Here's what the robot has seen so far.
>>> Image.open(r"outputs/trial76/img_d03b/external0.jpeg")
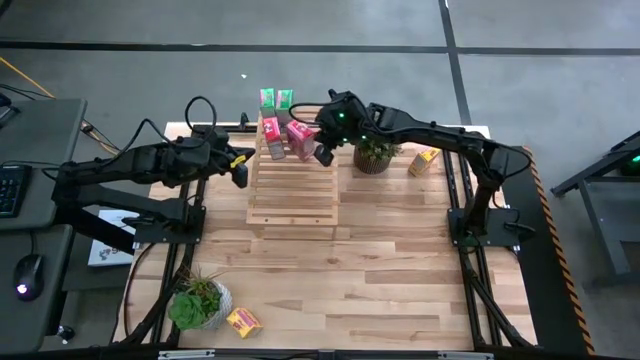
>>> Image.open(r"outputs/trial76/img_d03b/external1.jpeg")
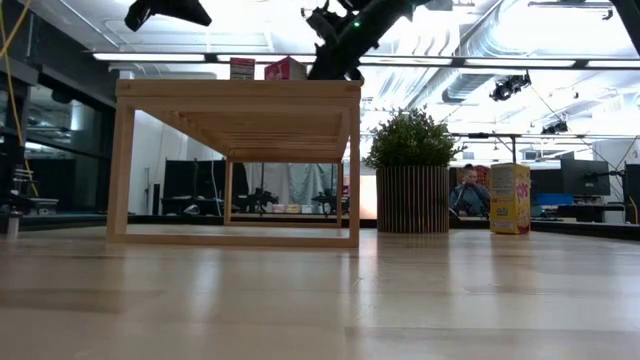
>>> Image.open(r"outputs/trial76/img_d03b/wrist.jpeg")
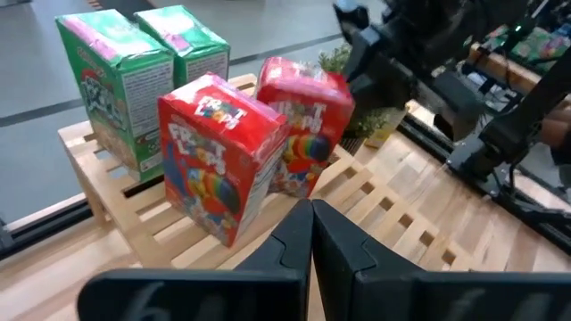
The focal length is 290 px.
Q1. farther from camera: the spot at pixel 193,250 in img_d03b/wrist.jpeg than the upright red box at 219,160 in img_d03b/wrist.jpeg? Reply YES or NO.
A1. YES

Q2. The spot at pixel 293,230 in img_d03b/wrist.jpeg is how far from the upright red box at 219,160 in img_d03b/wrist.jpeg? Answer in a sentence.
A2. My estimate is 10.8 cm.

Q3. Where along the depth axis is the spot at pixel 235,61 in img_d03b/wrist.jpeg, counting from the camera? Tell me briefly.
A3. 235.9 cm from the camera.

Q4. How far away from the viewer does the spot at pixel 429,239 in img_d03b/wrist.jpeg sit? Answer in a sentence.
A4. The camera is 31.3 cm from the spot at pixel 429,239 in img_d03b/wrist.jpeg.

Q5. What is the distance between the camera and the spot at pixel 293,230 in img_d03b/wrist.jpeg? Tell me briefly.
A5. Maybe 7.7 cm.

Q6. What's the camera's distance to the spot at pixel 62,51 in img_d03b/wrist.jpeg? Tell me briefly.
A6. 184.5 cm, roughly.

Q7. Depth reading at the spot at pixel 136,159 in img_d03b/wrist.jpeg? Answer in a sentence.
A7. It's roughly 23.7 cm from the lens.

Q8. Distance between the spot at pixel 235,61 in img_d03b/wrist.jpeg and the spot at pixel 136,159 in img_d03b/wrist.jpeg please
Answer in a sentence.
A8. The distance is about 229.9 cm.

